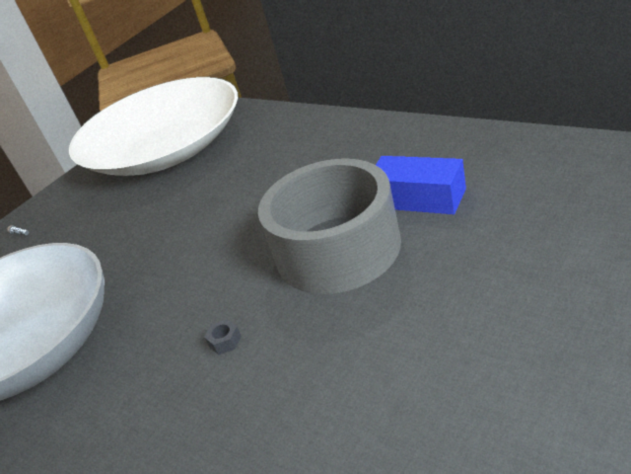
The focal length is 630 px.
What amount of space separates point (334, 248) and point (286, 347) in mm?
69

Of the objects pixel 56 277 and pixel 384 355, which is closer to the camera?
pixel 384 355

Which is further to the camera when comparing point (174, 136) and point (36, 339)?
point (174, 136)

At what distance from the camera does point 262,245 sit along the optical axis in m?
0.487

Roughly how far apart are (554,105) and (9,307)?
605mm

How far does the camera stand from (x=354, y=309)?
16.11 inches

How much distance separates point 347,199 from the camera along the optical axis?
0.478m

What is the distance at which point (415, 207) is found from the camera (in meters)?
0.471

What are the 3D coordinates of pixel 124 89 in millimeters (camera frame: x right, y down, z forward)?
(-607, -469, 2011)

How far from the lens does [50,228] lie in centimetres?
58.7

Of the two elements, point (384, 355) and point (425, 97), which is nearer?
point (384, 355)

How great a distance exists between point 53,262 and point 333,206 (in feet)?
0.724

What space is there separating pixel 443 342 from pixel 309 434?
0.095m

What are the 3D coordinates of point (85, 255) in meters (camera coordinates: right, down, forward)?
(-0.171, 0.014, 0.468)

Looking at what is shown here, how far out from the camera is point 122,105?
2.296 ft

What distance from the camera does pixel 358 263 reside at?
1.356 ft

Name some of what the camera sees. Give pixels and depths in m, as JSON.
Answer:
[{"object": "block", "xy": [425, 183], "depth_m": 0.452}, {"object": "bowl", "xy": [155, 127], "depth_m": 0.696}, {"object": "nut", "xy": [219, 333], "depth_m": 0.417}]

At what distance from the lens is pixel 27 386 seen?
39.5cm
